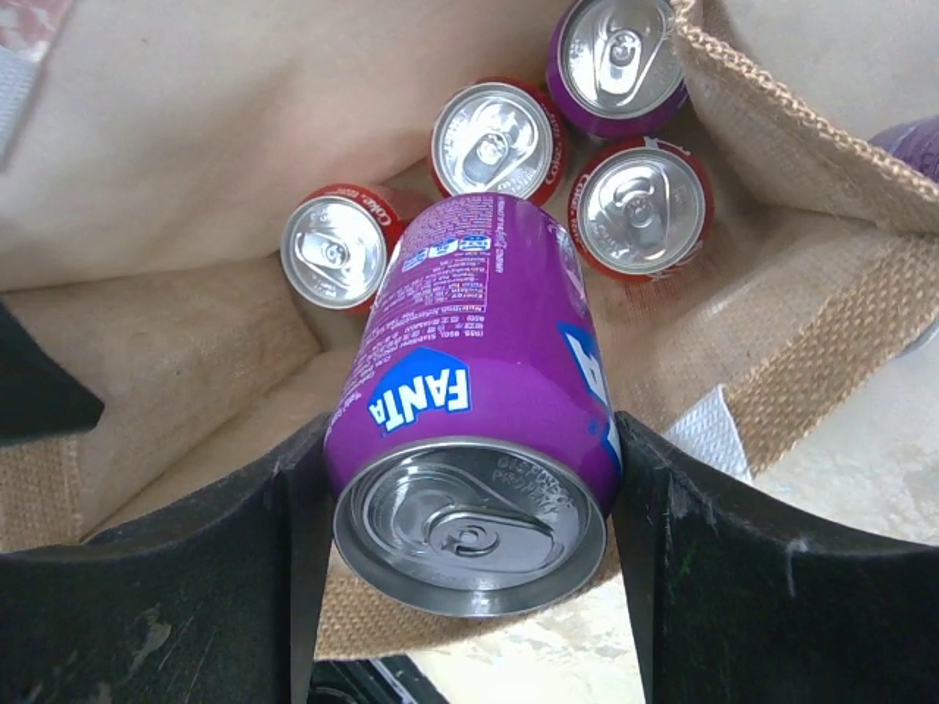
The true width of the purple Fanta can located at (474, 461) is 2in.
